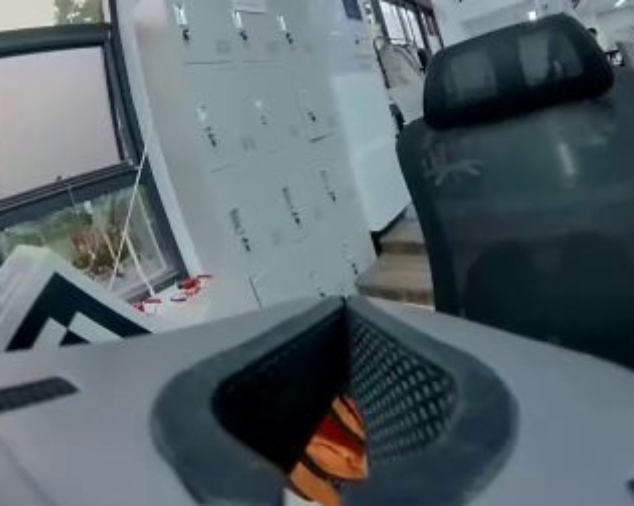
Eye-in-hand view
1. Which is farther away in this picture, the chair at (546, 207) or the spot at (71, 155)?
My answer is the spot at (71, 155).
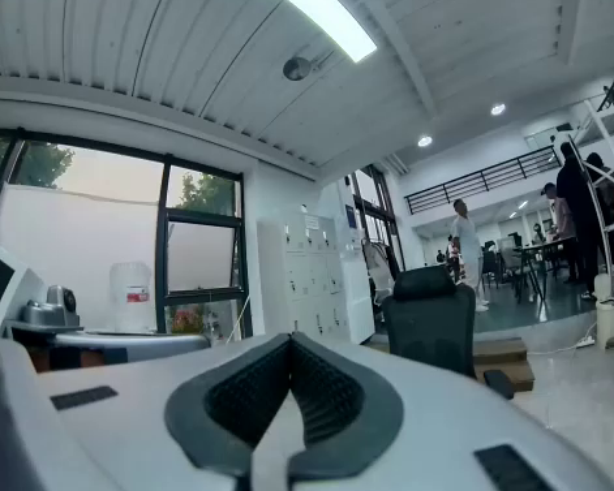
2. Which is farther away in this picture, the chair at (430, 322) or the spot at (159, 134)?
My answer is the spot at (159, 134).
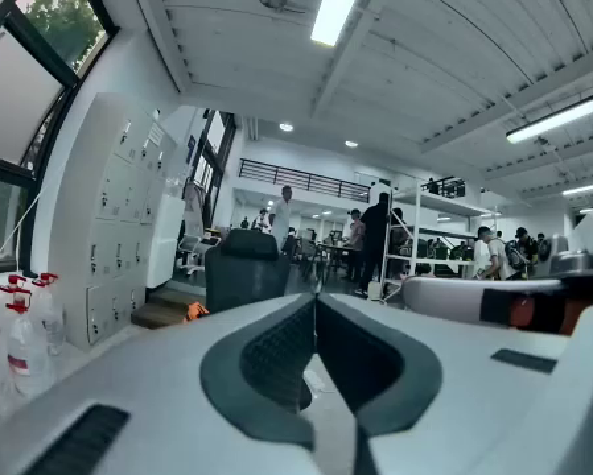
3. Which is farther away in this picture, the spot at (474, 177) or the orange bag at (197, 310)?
My answer is the spot at (474, 177).
